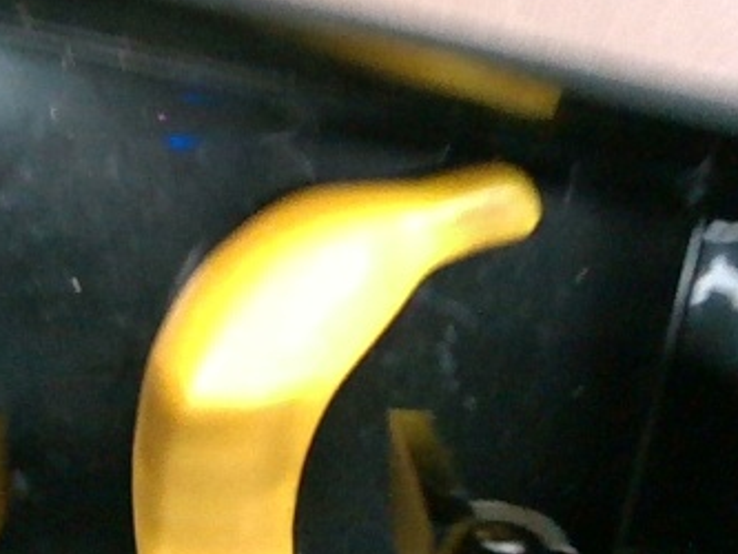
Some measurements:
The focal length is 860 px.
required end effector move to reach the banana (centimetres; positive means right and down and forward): (1.9, -3.4, 0.5)
